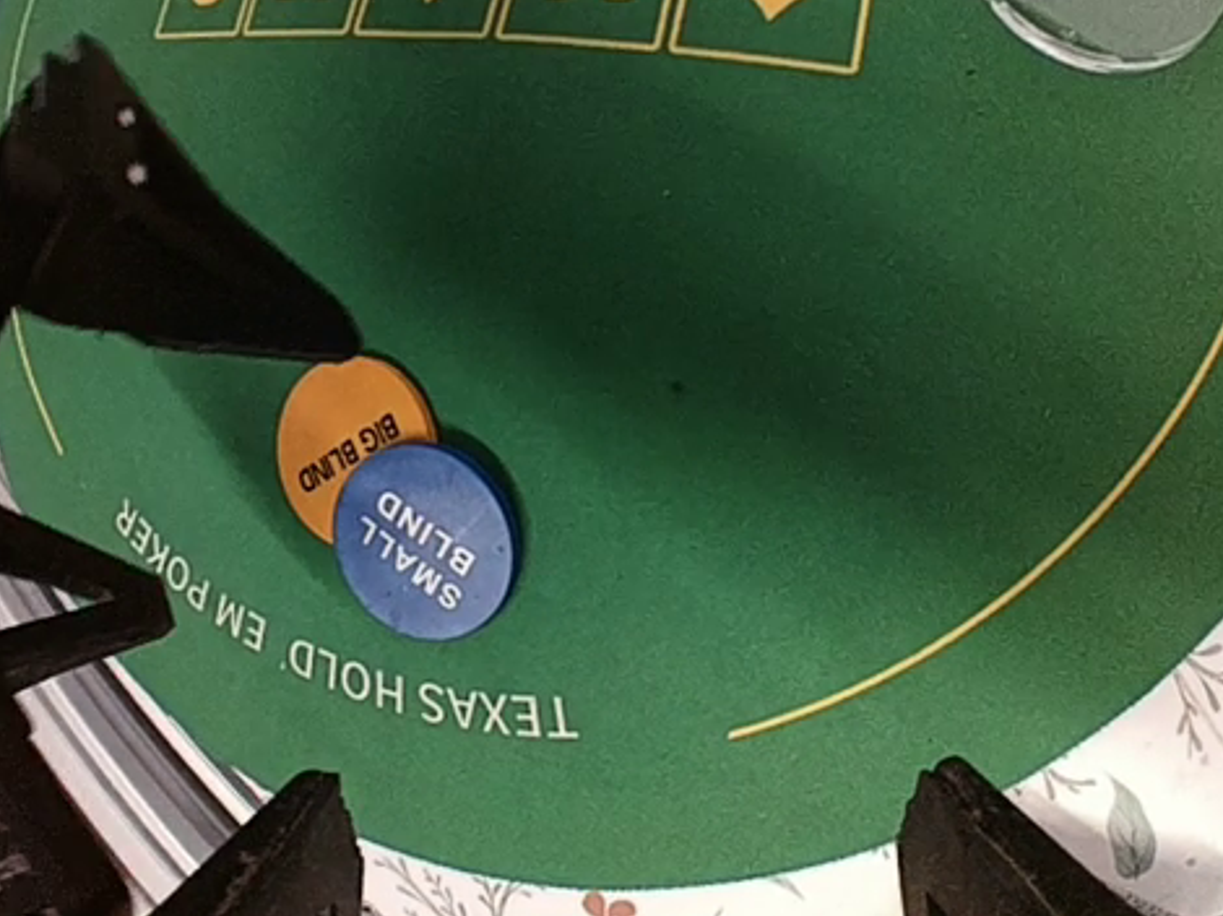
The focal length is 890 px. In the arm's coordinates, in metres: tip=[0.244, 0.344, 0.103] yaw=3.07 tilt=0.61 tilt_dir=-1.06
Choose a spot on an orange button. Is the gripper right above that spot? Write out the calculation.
Orange button: at (357, 407)
Where the gripper would land: (784, 632)
Gap right in the picture ≈ -0.103 m
Gap up in the picture ≈ 0.050 m
Picture right, in the arm's axes = (cos(yaw), sin(yaw)) = (cos(3.07), sin(3.07)) = (-0.997, 0.072)
Picture up, in the arm's axes = (-sin(yaw), cos(yaw)) = (-0.072, -0.997)
Move = gap right × picture right + gap up × picture up = -0.103 × (-0.997, 0.072) + 0.050 × (-0.072, -0.997) = (0.099, -0.057) m
New position = tip + move = (0.244, 0.344) + (0.099, -0.057) = (0.343, 0.287) m
Length of the move = √(0.099² + (-0.057)²) = 0.114 m
Lined up (within 0.02 m)? 0.114 ≥ 0.02, so no
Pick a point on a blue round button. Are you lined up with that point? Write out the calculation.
Blue round button: at (425, 534)
Where the gripper would land: (784, 632)
Gap right in the picture ≈ -0.082 m
Gap up in the picture ≈ 0.020 m
Picture right, in the arm's axes = (cos(yaw), sin(yaw)) = (cos(3.07), sin(3.07)) = (-0.997, 0.072)
Picture up, in the arm's axes = (-sin(yaw), cos(yaw)) = (-0.072, -0.997)
Move = gap right × picture right + gap up × picture up = -0.082 × (-0.997, 0.072) + 0.020 × (-0.072, -0.997) = (0.080, -0.026) m
New position = tip + move = (0.244, 0.344) + (0.080, -0.026) = (0.324, 0.318) m
Length of the move = √(0.080² + (-0.026)²) = 0.084 m
Lined up (within 0.02 m)? 0.084 ≥ 0.02, so no
